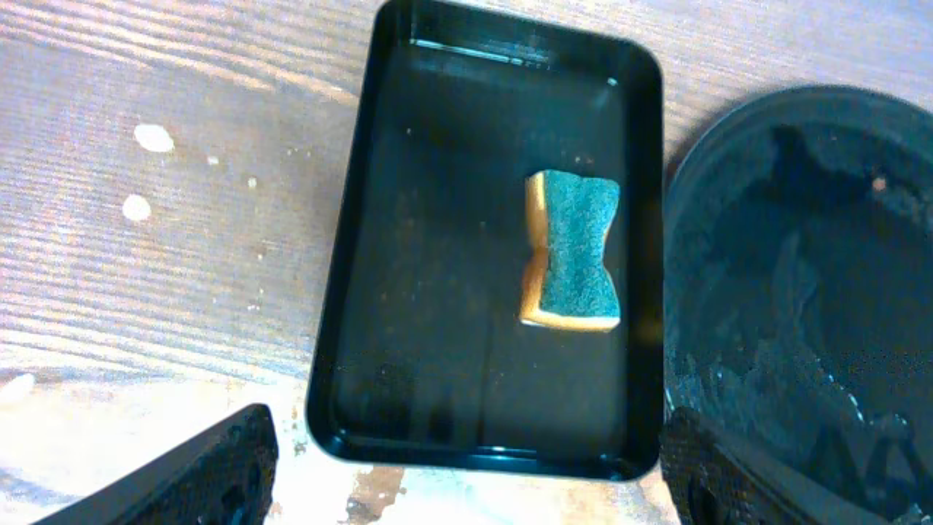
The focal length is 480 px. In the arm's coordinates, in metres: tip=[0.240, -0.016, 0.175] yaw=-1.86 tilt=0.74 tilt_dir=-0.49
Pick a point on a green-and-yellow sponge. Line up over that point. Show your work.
Green-and-yellow sponge: at (572, 203)
Going straight down, the gripper lands at: (408, 406)
Offset right in the picture ≈ 0.090 m
Offset up in the picture ≈ 0.119 m
Picture right, in the arm's axes = (cos(yaw), sin(yaw)) = (cos(-1.86), sin(-1.86)) = (-0.285, -0.958)
Picture up, in the arm's axes = (-sin(yaw), cos(yaw)) = (0.958, -0.285)
Move = offset right * picture right + offset up * picture up = 0.090 * (-0.285, -0.958) + 0.119 * (0.958, -0.285) = (0.088, -0.120) m
New position = tip + move = (0.240, -0.016) + (0.088, -0.120) = (0.328, -0.136) m
Length of the move = sqrt(0.088^2 + (-0.120)^2) = 0.149 m
Lined up before the move (within 0.02 m)? 0.149 >= 0.02, so no
